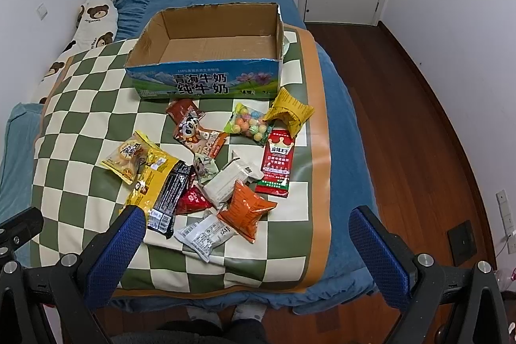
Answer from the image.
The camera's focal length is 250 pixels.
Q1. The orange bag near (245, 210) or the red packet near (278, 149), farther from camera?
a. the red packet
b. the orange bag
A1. a

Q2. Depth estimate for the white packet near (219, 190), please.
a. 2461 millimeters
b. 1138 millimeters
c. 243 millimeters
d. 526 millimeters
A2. d

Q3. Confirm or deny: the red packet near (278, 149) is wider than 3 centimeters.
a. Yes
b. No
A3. a

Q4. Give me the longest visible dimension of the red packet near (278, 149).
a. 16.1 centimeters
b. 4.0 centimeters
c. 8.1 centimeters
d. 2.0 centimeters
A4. a

